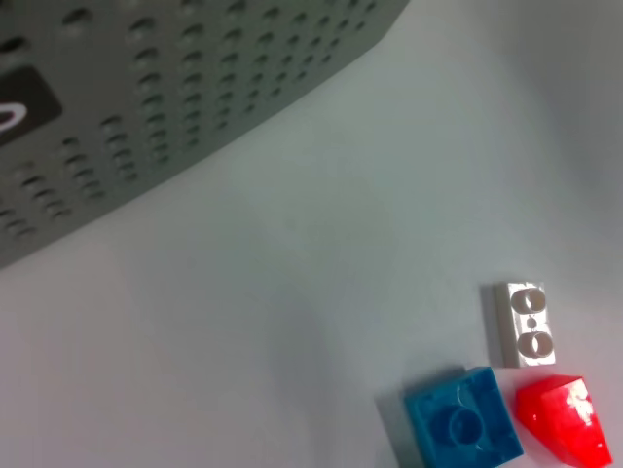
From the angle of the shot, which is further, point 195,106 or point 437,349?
point 437,349

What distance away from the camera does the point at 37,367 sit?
0.611 ft

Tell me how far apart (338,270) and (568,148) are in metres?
0.109

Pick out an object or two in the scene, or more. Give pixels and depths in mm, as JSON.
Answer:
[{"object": "blue block", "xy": [463, 429], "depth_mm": 202}, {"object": "red block", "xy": [565, 419], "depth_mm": 205}, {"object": "white block", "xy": [527, 324], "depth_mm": 213}]

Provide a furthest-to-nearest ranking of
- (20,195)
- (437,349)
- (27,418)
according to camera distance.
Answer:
(437,349) > (27,418) > (20,195)

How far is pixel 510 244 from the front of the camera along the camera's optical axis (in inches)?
8.96

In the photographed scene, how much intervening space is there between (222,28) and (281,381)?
12.3 cm

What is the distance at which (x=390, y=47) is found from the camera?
23.3 cm

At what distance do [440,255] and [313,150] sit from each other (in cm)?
6.1

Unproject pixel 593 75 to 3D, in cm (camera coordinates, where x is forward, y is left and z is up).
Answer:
(25.0, -12.0, 6.8)

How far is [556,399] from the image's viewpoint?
0.673 ft

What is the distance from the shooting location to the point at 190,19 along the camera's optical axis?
0.345 ft

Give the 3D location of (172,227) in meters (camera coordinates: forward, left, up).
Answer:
(0.203, 0.045, 0.003)

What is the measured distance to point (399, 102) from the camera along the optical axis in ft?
0.751

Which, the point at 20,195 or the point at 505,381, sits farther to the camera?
the point at 505,381

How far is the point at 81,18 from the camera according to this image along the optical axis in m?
0.085

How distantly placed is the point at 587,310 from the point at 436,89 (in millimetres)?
103

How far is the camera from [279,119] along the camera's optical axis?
0.218 metres
